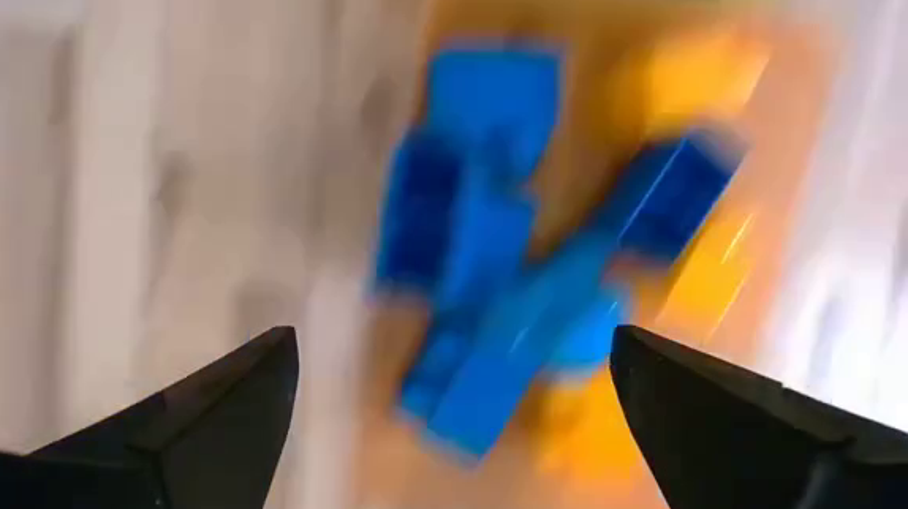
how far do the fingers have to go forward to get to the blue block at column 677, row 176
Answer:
The forward offset of the blue block at column 677, row 176 from the gripper's fingertips along the gripper's pointing direction is 145 millimeters.
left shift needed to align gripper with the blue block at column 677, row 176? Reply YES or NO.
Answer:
NO
